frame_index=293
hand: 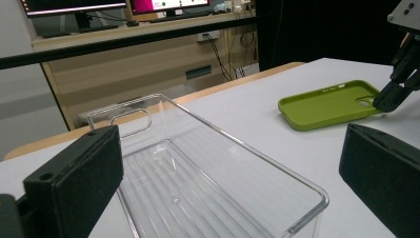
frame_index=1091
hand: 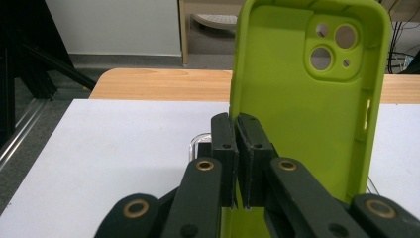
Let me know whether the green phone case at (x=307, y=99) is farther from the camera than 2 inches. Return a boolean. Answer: True
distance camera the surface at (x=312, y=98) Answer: Maybe 4.9 inches.
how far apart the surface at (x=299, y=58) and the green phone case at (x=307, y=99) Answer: It's about 0.9 inches.
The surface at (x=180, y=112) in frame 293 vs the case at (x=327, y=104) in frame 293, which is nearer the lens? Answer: The surface at (x=180, y=112) in frame 293 is nearer the lens.
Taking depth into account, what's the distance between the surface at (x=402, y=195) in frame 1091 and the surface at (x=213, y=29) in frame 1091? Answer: I'd say 70.9 inches.
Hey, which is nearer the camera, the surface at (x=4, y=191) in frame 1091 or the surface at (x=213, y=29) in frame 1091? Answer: The surface at (x=4, y=191) in frame 1091 is nearer.
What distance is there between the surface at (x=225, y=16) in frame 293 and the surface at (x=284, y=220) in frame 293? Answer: That's roughly 65.8 inches.
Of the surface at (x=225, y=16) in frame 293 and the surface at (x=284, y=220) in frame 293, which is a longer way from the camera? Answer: The surface at (x=225, y=16) in frame 293, it's more distant.
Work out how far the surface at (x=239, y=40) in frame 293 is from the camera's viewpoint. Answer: Depth: 70.8 inches.
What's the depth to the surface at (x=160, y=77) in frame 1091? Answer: Close to 12.8 inches.
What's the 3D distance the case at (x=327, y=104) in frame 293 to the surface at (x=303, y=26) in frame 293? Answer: Best guess: 50.7 inches.
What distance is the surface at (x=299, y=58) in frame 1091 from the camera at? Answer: The depth is 4.8 inches.
